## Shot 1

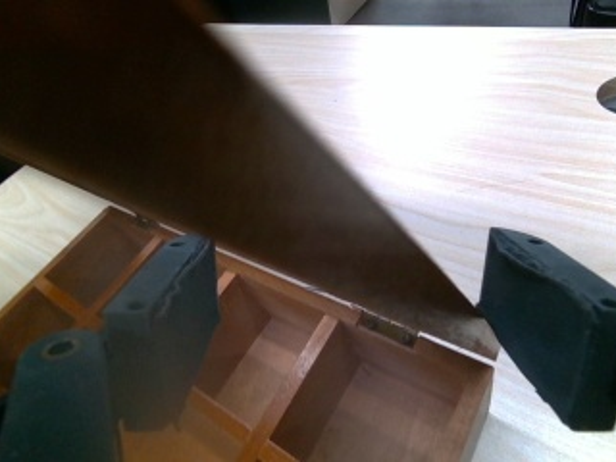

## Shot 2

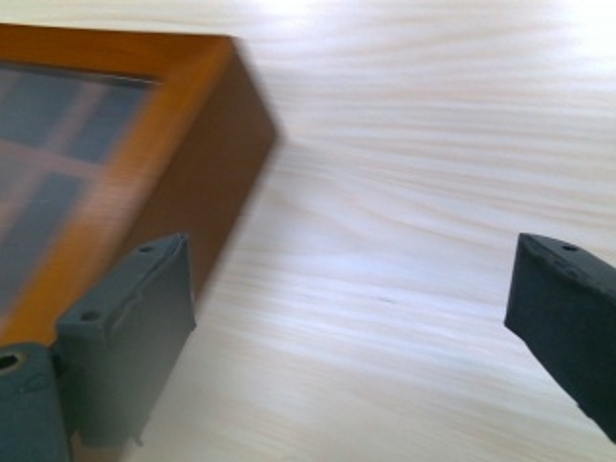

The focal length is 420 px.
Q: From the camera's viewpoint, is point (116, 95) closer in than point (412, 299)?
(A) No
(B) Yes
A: A
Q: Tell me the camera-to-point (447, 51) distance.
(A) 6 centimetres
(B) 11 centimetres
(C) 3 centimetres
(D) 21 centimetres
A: D
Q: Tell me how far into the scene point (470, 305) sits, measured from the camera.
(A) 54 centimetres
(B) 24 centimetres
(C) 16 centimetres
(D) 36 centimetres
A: C
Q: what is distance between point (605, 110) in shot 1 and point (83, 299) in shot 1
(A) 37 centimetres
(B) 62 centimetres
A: A
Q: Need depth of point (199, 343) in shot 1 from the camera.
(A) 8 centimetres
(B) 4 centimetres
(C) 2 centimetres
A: A
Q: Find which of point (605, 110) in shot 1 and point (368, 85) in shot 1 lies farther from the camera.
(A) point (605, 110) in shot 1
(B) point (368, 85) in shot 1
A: B
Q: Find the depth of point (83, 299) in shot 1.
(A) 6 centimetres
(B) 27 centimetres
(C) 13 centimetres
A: B
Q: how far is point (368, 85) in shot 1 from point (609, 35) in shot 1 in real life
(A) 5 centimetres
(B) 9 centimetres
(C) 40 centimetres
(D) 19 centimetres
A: D
